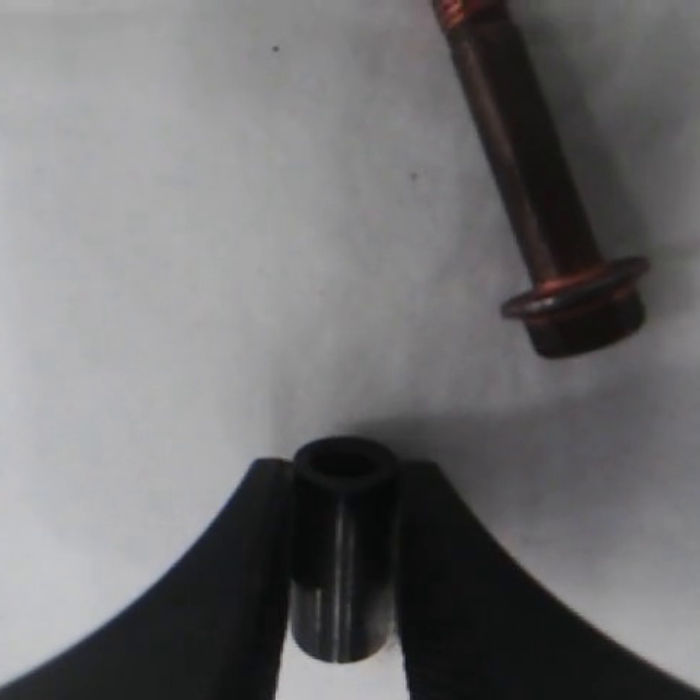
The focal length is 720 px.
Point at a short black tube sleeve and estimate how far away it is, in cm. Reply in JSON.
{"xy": [346, 560], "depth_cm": 10.9}
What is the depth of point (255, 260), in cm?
12.8
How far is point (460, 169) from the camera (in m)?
0.112
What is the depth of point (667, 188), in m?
0.103
